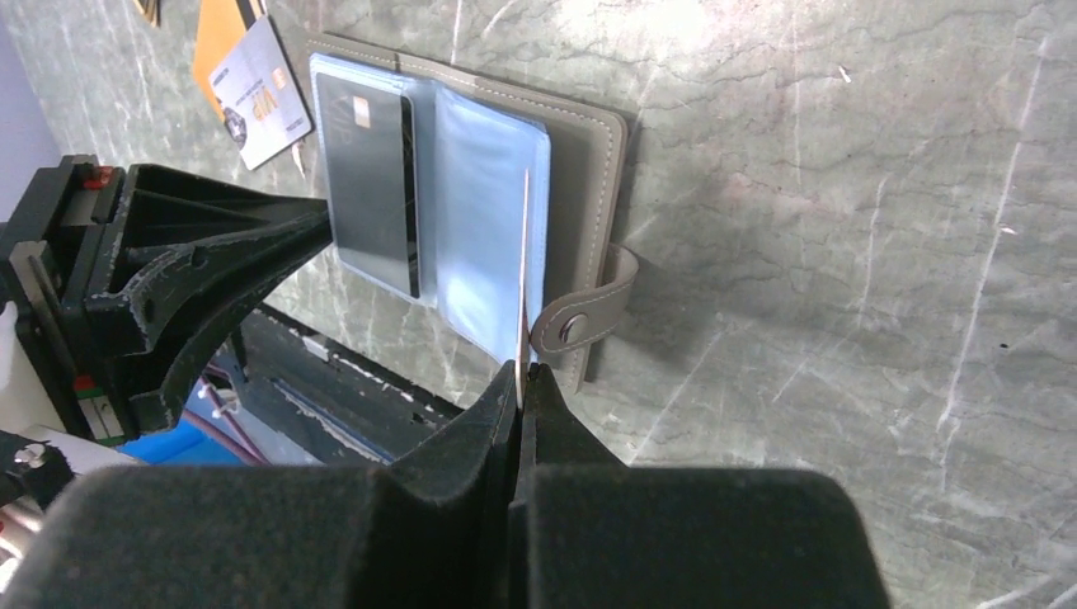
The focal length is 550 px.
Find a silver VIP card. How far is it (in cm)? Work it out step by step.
Position in the image: (252, 83)
Opposite edges: (236, 46), (280, 151)
Size in pixels = √((280 − 236)² + (151 − 46)²) = 114 px
Actual size ≈ 5.5 cm
Distance from the camera = focal length × actual size / size in pixels = 550 × 5.5 / 114 = 26.5 cm
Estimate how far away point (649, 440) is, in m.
0.204
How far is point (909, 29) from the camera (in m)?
0.113
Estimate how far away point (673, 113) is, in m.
0.151
